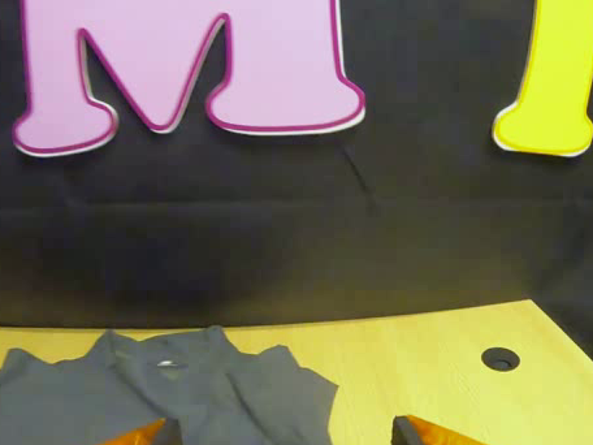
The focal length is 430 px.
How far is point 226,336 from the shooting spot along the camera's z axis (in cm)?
56.1

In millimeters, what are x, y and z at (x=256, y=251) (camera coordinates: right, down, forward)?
(-47, 39, 492)

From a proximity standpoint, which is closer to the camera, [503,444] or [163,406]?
[503,444]

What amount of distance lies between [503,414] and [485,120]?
378mm

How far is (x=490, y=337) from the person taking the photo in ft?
1.750

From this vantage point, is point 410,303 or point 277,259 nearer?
point 277,259

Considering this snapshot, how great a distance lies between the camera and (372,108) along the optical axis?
1.345ft

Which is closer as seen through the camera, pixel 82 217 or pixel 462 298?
pixel 82 217

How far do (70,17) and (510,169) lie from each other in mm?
521

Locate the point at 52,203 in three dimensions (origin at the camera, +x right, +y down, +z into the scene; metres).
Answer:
(-0.272, -0.028, 0.412)

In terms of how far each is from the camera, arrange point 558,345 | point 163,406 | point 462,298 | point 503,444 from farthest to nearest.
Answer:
point 462,298 → point 558,345 → point 163,406 → point 503,444

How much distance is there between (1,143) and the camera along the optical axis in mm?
360

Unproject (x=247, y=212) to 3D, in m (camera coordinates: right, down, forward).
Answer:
(-0.053, -0.012, 0.457)

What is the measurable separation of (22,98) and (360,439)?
1.731 ft

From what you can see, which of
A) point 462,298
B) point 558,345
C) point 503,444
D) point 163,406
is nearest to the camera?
point 503,444

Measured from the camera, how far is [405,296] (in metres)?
0.572

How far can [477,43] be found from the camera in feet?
1.259

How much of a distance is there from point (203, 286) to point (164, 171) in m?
0.187

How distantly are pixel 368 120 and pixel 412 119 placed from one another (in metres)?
0.050

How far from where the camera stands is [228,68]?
364 millimetres

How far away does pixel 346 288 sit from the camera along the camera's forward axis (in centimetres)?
55.0

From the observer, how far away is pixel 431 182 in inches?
18.38

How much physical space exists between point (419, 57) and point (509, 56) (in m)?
0.114
